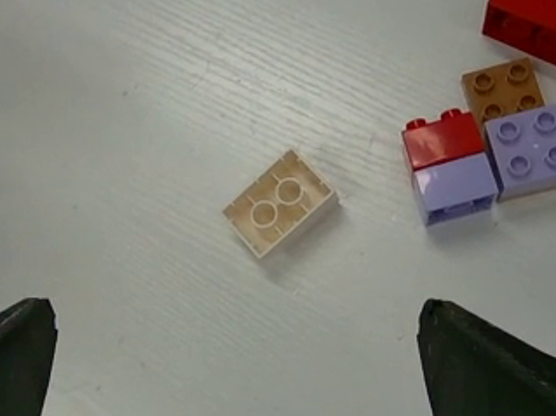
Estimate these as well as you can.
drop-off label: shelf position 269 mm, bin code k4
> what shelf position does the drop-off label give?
the label gives a shelf position of 269 mm.
> Could you figure out which of the surface at (208, 25) and the surface at (522, 364) is farther away?
surface at (208, 25)
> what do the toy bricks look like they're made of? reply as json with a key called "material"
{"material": "plastic"}
> Work out how far the surface at (180, 347) is from the camera's viewpoint. (in cm) Just the number.
33.6
> how far away is the upturned beige brick at (283, 202) from the camera in this shot
(in cm) Just the number.
32.1
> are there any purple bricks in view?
yes, there are light purple bricks over on the right.
> camera-to-surface at (35, 115) minus camera-to-surface at (340, 295), in cm? Just the number.
5.4
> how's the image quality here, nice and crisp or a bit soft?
it's a bit soft and grainy, but the main objects are still easy to make out.
